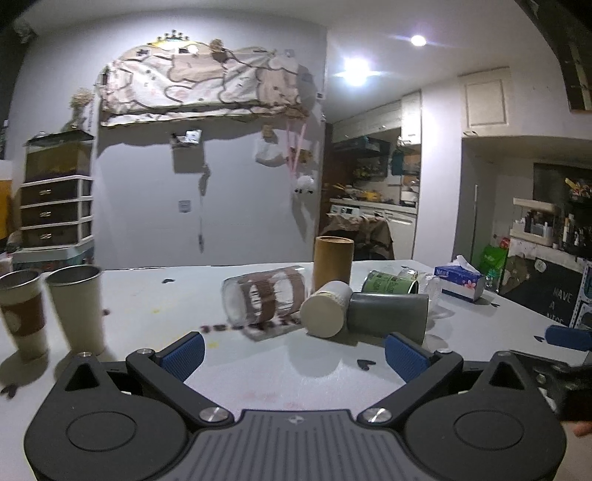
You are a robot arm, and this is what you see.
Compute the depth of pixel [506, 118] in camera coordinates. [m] I'd estimate 1.153 metres.
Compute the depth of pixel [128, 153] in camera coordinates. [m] I'd estimate 1.047 metres.
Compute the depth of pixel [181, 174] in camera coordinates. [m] I'd estimate 1.171 metres.
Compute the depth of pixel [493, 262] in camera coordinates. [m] I'd estimate 1.740 metres.
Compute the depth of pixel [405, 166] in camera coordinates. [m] I'd estimate 2.418 metres.
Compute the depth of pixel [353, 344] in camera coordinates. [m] I'd estimate 0.380 metres.
